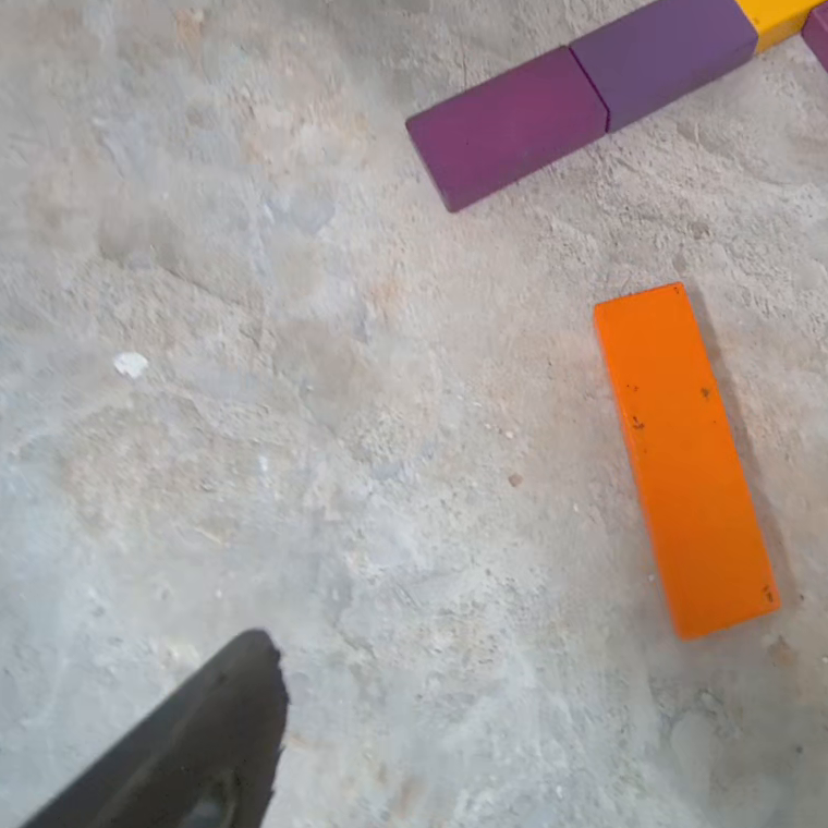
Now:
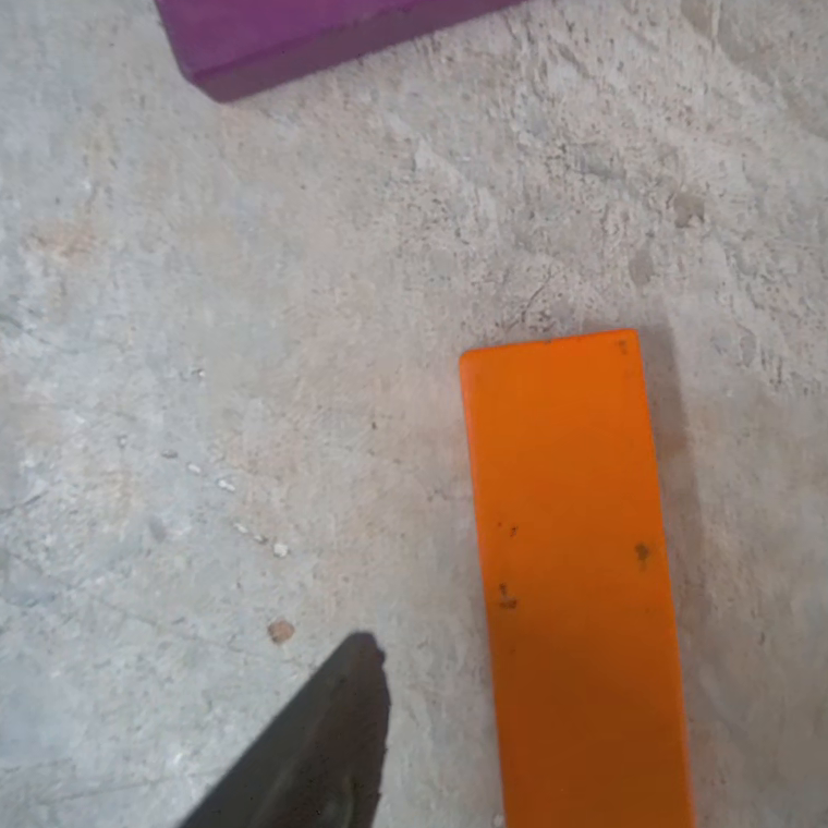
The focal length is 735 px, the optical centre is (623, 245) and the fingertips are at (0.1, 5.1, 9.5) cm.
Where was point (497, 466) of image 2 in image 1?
[620, 357]
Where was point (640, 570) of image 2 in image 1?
[705, 401]
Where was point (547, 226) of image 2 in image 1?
[625, 248]
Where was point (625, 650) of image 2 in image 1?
[706, 446]
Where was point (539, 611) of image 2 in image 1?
[655, 428]
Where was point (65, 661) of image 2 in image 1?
[405, 507]
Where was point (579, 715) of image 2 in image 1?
[686, 484]
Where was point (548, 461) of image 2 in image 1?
[646, 349]
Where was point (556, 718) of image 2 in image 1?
[674, 486]
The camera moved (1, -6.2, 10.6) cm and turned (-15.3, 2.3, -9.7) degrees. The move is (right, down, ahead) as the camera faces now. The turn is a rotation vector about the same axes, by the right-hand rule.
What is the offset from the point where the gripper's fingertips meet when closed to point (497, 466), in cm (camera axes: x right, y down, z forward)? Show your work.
In image 1: (620, 357)
Lens distortion: small
Corrected for the turn = (620, 357) rotated by (15.3, -2.3, 9.7) degrees = (588, 156)
Shift in y = 156 - 466 = -310 px
Pixels from centre = 156 - 245 = -89 px
Depth = (focal length * move down - pixels from centre * move ahead) / shift = (735 * (-6.2) - (-89) * 10.6) / (-310) = (-4557 - (-943.4)) / (-310) = -3613.6 / (-310) = 11.7 cm
Right of the camera ~ -2.0 cm
Down from the camera ~ 3.3 cm
Offset = (right, down, depth) - fingertips = (-2.0, 3.3, 11.7) - (0.1, 5.1, 9.5) = (-2.1, -1.8, 2.2) cm
Would the fingertips close on that exact spot? no
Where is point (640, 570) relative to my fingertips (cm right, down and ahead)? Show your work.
In image 1: (705, 401)
Lens distortion: small
Corrected for the turn = (705, 401) rotated by (15.3, -2.3, 9.7) degrees = (663, 212)
Shift in y = 212 - 570 = -358 px
Pixels from centre = 212 - 245 = -33 px
Depth = (focal length * move down - pixels from centre * move ahead) / shift = (735 * (-6.2) - (-33) * 10.6) / (-358) = (-4557 - (-349.8)) / (-358) = -4207.2 / (-358) = 11.8 cm
Right of the camera ~ 0.3 cm
Down from the camera ~ 4.8 cm
Offset = (right, down, depth) - fingertips = (0.3, 4.8, 11.8) - (0.1, 5.1, 9.5) = (0.2, -0.3, 2.3) cm
Would the fingertips close on that exact spot? no
